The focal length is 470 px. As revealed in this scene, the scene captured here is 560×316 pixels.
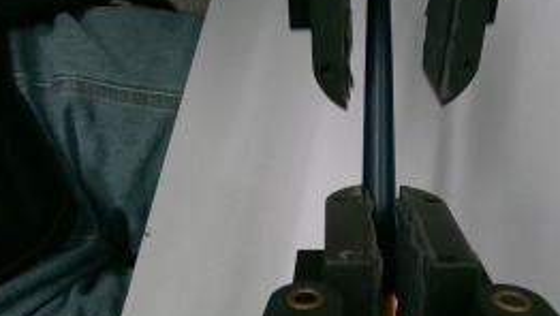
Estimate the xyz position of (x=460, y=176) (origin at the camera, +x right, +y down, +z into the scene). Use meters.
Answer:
(0.084, 0.008, 0.208)

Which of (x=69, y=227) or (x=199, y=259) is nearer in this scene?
(x=199, y=259)

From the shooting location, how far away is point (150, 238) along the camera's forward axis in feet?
0.681

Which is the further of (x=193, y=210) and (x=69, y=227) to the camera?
(x=69, y=227)

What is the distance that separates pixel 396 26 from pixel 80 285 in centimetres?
25.0

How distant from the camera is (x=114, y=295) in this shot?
0.307m

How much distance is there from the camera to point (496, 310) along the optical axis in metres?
0.059

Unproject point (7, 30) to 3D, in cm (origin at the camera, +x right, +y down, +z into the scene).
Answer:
(-17.4, -8.1, 32.7)

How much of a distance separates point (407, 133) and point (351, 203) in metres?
0.140

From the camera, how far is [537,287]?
185 millimetres

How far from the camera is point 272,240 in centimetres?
20.3

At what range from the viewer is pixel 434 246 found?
7.0 cm

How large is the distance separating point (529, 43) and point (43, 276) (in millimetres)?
312

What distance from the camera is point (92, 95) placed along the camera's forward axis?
0.327m

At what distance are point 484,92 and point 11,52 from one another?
29.2 centimetres

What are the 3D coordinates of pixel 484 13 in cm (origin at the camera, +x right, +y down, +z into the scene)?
(4.8, -3.4, 10.6)

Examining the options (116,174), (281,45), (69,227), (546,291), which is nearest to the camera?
(546,291)

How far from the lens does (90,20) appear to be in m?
0.350

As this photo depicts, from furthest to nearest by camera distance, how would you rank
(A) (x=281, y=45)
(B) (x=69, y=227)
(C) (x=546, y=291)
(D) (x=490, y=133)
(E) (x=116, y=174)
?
1. (E) (x=116, y=174)
2. (B) (x=69, y=227)
3. (A) (x=281, y=45)
4. (D) (x=490, y=133)
5. (C) (x=546, y=291)

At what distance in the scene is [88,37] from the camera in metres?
0.337

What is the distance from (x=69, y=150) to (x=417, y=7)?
237 mm

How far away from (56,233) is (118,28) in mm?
147

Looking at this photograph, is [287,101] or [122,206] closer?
[287,101]
